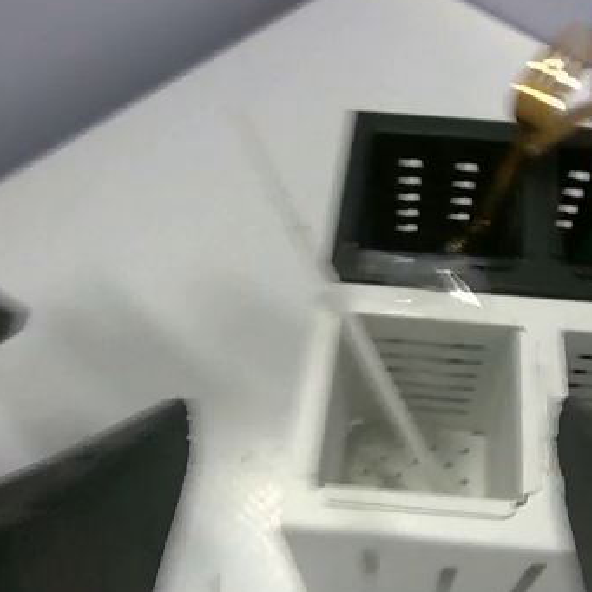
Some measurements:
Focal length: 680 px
If a person carried the black container at (x=393, y=214) to the white box at (x=481, y=545), would they be moving it farther from the camera or closer to the camera?
1. closer 2. farther
1. closer
In this photo, is the white box at (x=481, y=545) on the right or the left side of the gripper?
1. right 2. left
1. right
Direction in the image for moving the black container at (x=393, y=214) to the white box at (x=481, y=545)? Select up or down.
1. down 2. up
1. down
To be horizontally centred in the wrist-camera photo, does the black container at (x=393, y=214) need to move right or left?
1. right 2. left
2. left
